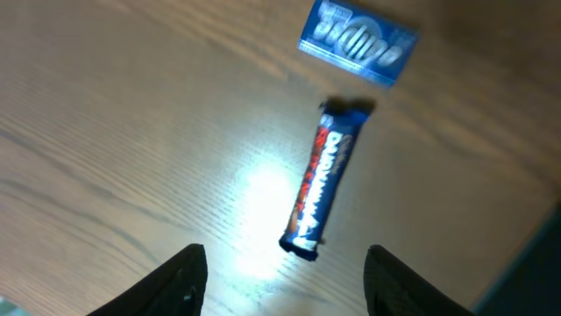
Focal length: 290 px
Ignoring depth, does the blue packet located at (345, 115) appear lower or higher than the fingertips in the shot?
In the shot, the blue packet located at (345, 115) appears higher than the fingertips.
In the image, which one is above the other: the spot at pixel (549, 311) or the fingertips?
In the image, the fingertips are above the spot at pixel (549, 311).
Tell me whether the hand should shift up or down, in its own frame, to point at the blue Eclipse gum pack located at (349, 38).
For pointing at the blue Eclipse gum pack located at (349, 38), the required vertical shift in gripper coordinates is up.
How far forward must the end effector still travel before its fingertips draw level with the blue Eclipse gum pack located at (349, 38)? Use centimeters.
The blue Eclipse gum pack located at (349, 38): 14.7 cm.
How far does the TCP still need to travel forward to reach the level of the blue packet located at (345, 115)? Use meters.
It's 0.145 m.
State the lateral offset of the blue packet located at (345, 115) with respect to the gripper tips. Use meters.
Roughly 0.050 m right.
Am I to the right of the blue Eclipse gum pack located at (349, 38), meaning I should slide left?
No
